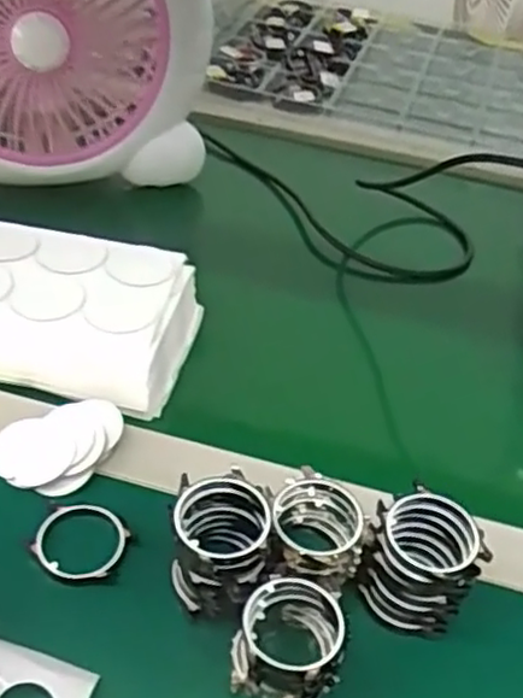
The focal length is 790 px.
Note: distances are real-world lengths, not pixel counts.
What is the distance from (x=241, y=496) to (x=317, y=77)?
58.6 cm

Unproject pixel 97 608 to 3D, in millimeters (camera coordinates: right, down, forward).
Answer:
(-82, 129, 384)

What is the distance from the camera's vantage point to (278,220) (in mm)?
677

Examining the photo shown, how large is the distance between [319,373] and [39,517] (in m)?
0.315

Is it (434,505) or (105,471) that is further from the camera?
(105,471)

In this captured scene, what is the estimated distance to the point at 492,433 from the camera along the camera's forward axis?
65.3 cm

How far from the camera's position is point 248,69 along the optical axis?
83.7cm

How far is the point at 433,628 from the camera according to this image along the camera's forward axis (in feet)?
1.259

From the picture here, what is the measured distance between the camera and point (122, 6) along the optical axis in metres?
0.591

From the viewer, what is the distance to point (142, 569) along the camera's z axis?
399 millimetres

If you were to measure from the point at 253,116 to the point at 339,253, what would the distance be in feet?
0.668

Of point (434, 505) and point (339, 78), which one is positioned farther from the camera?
point (339, 78)

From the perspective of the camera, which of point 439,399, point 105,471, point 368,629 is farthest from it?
point 439,399

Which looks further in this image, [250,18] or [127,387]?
[250,18]

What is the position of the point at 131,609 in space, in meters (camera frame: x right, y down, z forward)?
(-0.065, 0.130, 0.385)

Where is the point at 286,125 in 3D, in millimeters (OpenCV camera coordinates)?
(24, -216, 786)

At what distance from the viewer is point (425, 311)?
0.640 metres

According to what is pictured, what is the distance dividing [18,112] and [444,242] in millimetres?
369

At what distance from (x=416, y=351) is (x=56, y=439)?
31.7cm

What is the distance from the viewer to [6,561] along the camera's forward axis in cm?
39.7

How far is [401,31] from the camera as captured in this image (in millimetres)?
951

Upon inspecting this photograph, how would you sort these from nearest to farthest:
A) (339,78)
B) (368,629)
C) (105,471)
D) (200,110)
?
1. (368,629)
2. (105,471)
3. (200,110)
4. (339,78)

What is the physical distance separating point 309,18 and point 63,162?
452 mm
